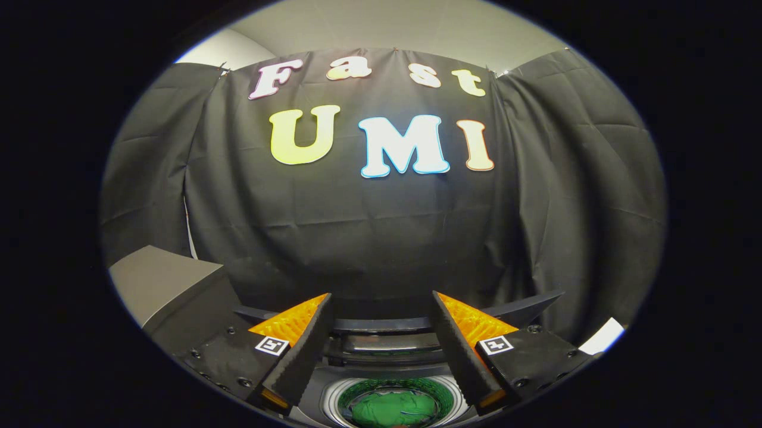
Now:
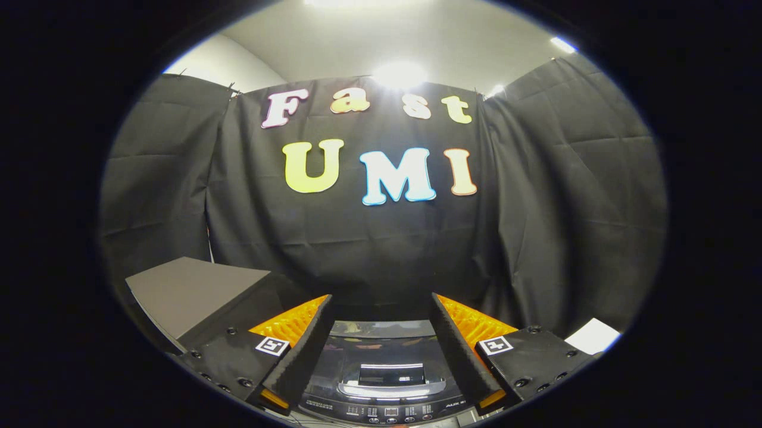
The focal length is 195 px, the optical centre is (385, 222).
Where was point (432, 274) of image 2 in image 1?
[443, 263]
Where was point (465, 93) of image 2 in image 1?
[477, 68]
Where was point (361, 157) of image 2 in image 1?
[360, 124]
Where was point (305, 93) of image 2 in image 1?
[299, 62]
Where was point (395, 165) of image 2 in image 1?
[401, 132]
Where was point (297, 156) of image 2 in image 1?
[285, 124]
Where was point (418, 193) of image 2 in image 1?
[428, 164]
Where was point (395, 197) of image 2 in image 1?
[401, 168]
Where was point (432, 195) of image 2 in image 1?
[445, 167]
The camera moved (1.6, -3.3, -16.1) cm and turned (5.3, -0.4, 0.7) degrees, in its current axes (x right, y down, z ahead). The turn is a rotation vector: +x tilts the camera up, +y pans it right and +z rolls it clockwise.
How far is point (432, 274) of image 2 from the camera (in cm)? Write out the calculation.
Same point in image 1: (443, 263)
Lens distortion: too large to triangulate
Depth ≈ 96.0 cm
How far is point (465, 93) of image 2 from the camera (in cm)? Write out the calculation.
Same point in image 1: (477, 68)
Lens distortion: too large to triangulate
Depth ≈ 102.4 cm
